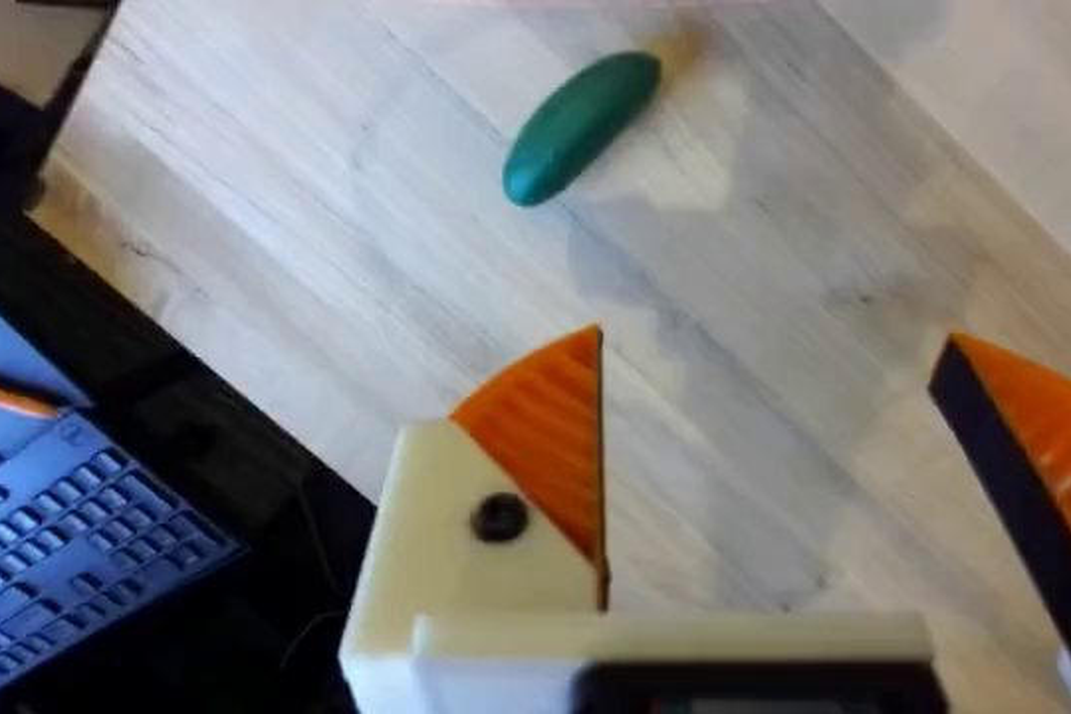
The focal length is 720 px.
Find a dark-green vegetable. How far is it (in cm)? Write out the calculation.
Position in the image: (582, 125)
Edge pixels: (504, 195), (647, 52)
Size in the image = sqrt((647 - 504)**2 + (195 - 52)**2) = 202 px
Actual size ~ 9.4 cm
Depth = focal length * actual size / size in the image = 720 * 9.4 / 202 = 33.5 cm
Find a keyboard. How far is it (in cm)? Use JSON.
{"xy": [64, 536], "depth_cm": 47.3}
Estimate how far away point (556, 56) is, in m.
0.354
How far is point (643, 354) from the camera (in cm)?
38.1
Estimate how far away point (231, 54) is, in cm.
38.3
